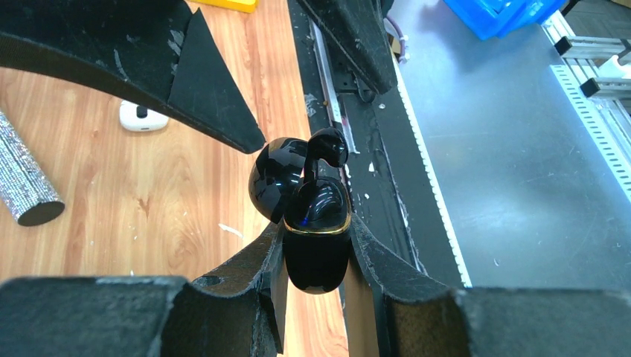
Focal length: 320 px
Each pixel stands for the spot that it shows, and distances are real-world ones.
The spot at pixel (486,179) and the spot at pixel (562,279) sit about 16 centimetres from each other.
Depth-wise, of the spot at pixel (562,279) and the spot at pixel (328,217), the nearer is the spot at pixel (328,217).
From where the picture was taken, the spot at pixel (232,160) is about 40 centimetres away.
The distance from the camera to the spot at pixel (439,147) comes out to 47 centimetres.
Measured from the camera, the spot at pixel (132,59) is 12 centimetres away.
